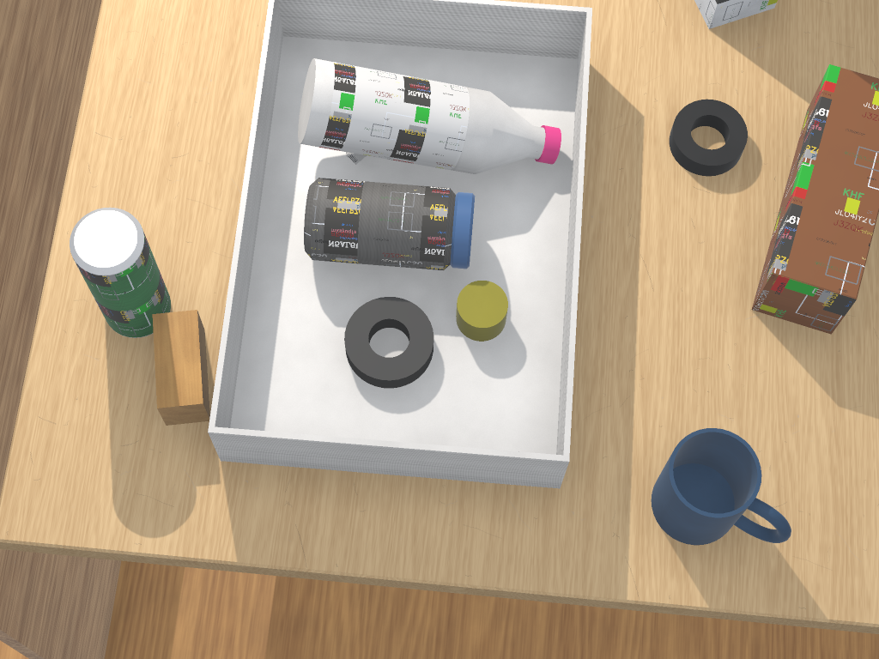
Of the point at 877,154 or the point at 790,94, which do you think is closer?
the point at 877,154

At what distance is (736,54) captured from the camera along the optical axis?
1.29 meters

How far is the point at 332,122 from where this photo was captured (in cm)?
115.8

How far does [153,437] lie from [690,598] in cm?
42.5

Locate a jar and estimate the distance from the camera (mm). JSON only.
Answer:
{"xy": [388, 224], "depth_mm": 1153}

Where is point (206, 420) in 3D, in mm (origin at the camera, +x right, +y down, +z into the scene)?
(-179, 70, 1160)

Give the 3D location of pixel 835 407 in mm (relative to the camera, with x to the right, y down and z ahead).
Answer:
(309, 61, 1175)

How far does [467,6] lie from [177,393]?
390 mm

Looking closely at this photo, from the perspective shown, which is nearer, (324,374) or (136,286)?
(136,286)

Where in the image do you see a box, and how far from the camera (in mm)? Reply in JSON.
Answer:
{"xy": [826, 207], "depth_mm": 1153}

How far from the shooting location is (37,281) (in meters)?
1.50

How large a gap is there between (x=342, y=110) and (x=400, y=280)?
144mm

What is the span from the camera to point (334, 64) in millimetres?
1170

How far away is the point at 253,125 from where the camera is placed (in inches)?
46.10

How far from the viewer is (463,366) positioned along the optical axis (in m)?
1.18

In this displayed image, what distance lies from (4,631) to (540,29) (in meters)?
0.79

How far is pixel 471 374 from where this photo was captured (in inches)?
46.32

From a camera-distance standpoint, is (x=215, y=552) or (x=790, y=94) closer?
(x=215, y=552)

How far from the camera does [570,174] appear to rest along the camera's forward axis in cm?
124.0
